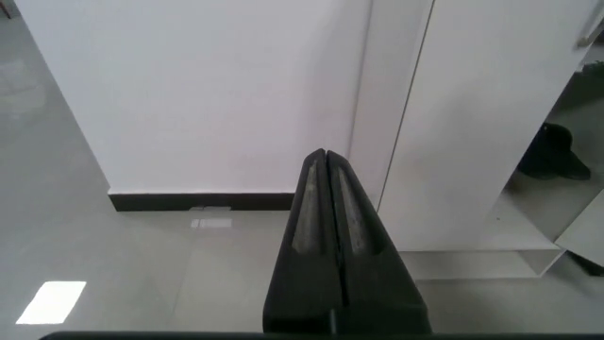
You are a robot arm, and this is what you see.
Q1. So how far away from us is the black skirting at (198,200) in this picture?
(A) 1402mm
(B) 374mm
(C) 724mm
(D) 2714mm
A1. C

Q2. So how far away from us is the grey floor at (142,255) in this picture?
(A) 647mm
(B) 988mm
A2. A

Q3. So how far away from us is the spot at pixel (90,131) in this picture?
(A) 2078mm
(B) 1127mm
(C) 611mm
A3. C

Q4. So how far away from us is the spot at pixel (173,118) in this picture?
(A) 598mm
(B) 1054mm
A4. A

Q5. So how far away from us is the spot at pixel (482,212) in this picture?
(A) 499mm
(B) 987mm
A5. A

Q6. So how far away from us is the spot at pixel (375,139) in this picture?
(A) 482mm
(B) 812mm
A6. A

